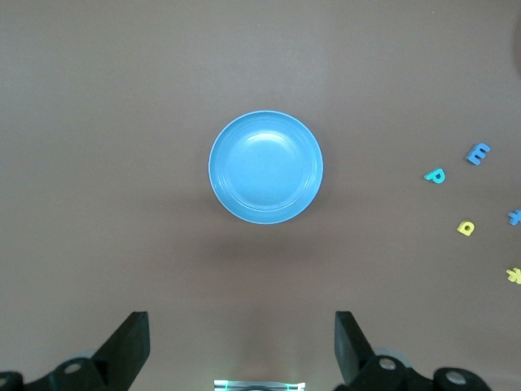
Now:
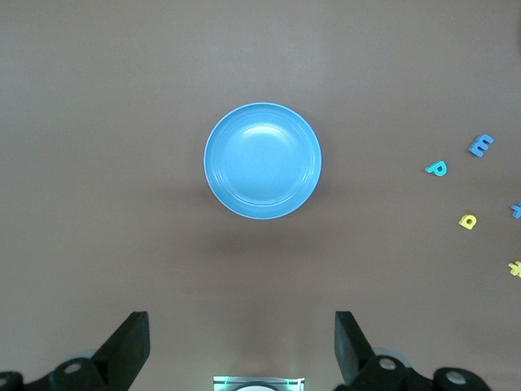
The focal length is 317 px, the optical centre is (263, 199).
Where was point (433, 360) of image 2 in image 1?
[433, 362]
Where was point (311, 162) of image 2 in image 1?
[313, 168]
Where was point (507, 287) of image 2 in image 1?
[505, 294]
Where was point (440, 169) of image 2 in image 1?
[438, 176]
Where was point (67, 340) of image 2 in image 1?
[71, 342]
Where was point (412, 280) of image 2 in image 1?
[411, 286]
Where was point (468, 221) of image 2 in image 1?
[466, 227]
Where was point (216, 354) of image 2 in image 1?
[218, 358]
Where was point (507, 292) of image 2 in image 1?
[505, 298]
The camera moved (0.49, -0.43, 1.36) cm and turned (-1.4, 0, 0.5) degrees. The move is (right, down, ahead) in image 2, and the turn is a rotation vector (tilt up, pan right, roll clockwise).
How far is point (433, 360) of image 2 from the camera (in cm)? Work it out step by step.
Same point in image 1: (433, 362)
Lens distortion: small
Without the rotation = (433, 362) rotated by (1.4, 0, -0.5) degrees = (432, 351)
Shift in y = 351 − 360 = -9 px, too small to triangulate
Depth by eye ≈ 65.9 cm
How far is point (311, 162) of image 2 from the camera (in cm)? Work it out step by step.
Same point in image 1: (313, 168)
Lens distortion: small
Without the rotation = (313, 168) rotated by (1.4, 0, -0.5) degrees = (313, 160)
Shift in x = 313 − 311 = 2 px, too small to triangulate
Depth by eye ≈ 54.0 cm
